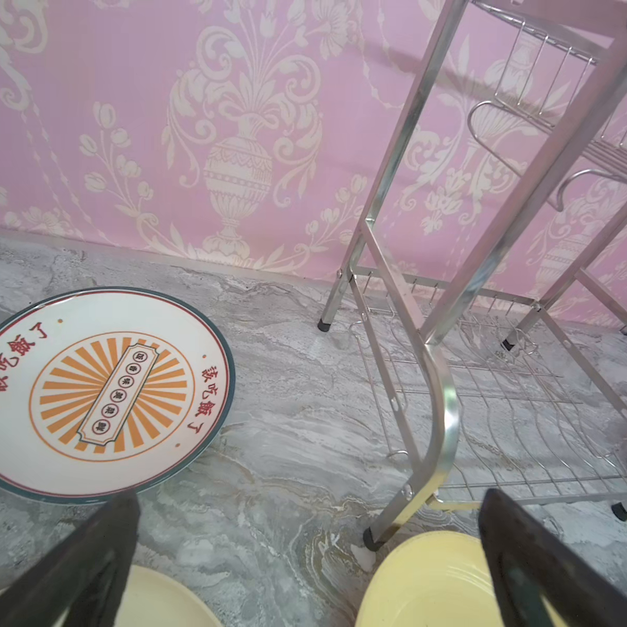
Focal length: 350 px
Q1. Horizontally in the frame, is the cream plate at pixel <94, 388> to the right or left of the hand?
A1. left

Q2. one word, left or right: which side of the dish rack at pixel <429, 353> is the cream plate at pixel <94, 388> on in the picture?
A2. left

